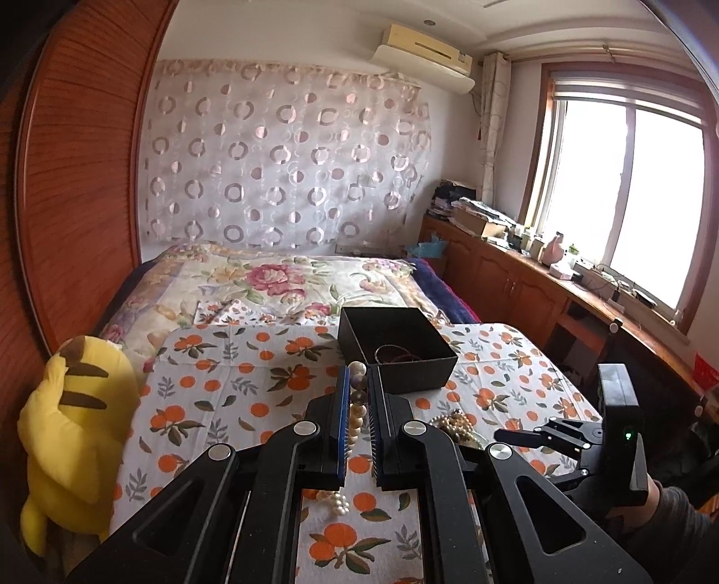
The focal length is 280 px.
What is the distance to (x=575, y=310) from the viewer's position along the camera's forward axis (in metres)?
1.12

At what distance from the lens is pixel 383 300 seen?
1.18 metres

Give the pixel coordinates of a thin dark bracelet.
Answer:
(396, 352)

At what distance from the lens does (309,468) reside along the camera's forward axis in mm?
63

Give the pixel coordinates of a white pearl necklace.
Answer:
(357, 406)

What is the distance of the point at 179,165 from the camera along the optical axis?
1.53 m

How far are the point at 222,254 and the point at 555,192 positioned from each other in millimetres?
2327

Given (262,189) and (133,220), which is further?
(262,189)

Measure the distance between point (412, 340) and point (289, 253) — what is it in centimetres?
193.3

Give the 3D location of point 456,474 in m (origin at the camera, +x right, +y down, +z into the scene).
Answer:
(0.023, 0.039, 0.053)

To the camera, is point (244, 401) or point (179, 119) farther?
point (179, 119)

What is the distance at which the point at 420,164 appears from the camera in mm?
2098

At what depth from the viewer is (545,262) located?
147.0 centimetres

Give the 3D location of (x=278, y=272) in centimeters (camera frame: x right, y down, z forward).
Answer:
(-37.3, -15.4, 124.5)

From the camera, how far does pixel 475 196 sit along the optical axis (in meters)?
2.10

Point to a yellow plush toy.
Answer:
(67, 431)

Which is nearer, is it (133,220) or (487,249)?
(133,220)

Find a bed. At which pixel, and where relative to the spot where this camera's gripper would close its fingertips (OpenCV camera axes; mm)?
(278, 278), offset (-354, -156, 1054)

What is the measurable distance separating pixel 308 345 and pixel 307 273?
916 mm

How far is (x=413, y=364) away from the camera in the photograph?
1.039ft

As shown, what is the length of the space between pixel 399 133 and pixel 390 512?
2.36m
